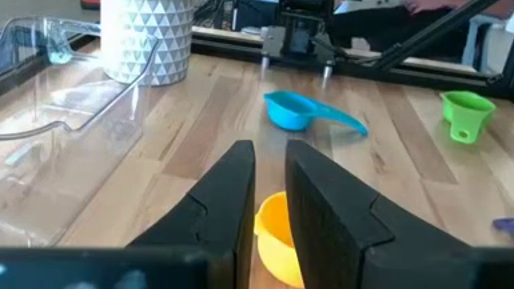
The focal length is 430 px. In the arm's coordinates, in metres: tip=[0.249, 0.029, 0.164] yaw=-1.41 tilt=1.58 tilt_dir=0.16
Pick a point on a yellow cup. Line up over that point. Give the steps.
Yellow cup: pixel (277, 251)
Spot straight below the gripper: below the picture
Gap right in the picture: about 0.034 m
Gap up in the picture: about 0.142 m
Picture right, in the arm's axes = (cos(yaw), sin(yaw)) = (cos(-1.41), sin(-1.41)) = (0.160, -0.987)
Picture up, in the arm's axes = (-sin(yaw), cos(yaw)) = (0.987, 0.160)
Move = gap right * picture right + gap up * picture up = 0.034 * (0.160, -0.987) + 0.142 * (0.987, 0.160) = (0.146, -0.011) m
Goal = tip + move = (0.249, 0.029) + (0.146, -0.011) = (0.395, 0.018) m
Length of the move = sqrt(0.146^2 + (-0.011)^2) = 0.146 m
Lined up before the move (within 0.02 m)? 0.146 >= 0.02, so no
